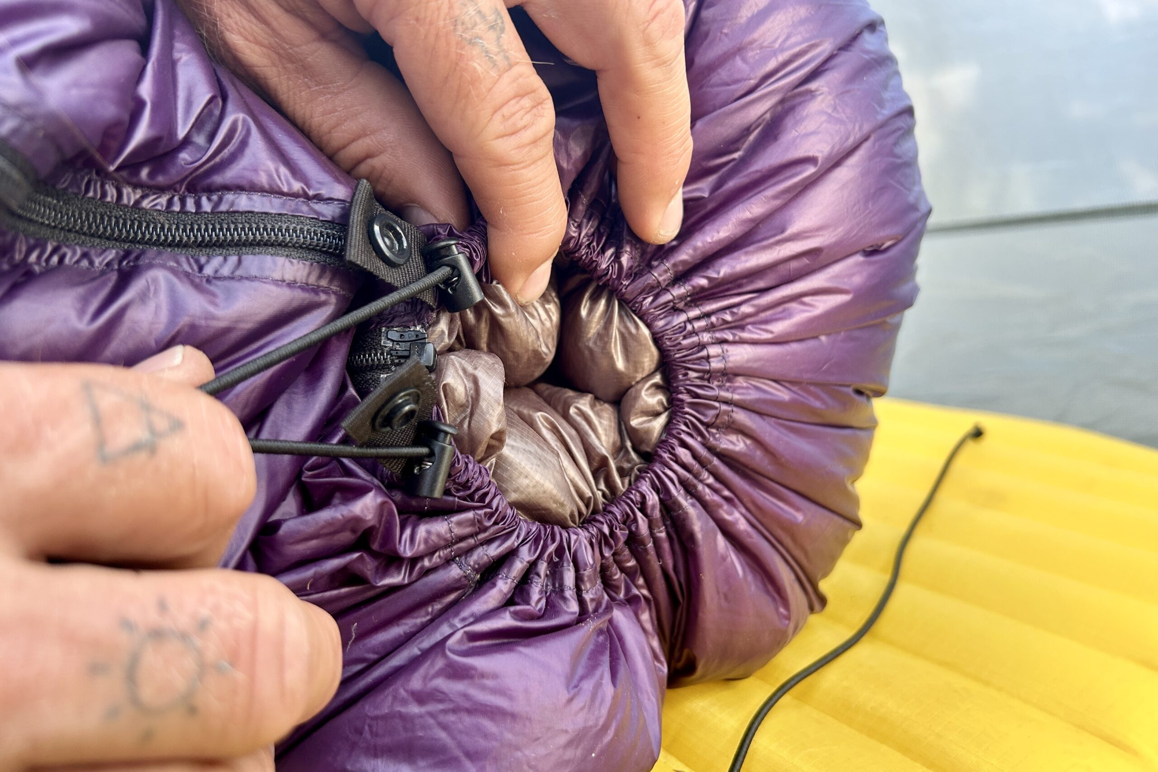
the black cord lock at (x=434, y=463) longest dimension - 0.016m.
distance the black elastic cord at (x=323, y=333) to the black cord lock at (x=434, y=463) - 0.035m.
